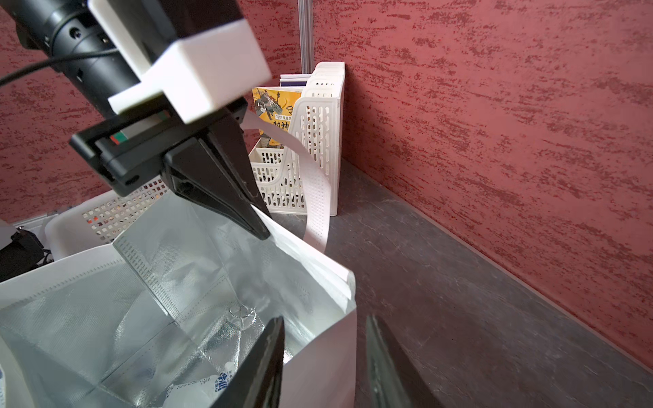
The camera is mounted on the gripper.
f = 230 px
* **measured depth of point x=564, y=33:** 30.8cm.
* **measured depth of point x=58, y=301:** 19.6cm.
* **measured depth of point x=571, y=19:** 29.9cm.
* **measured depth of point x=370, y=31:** 56.1cm.
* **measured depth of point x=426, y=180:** 57.7cm.
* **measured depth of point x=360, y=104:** 67.7cm.
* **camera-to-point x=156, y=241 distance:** 23.7cm.
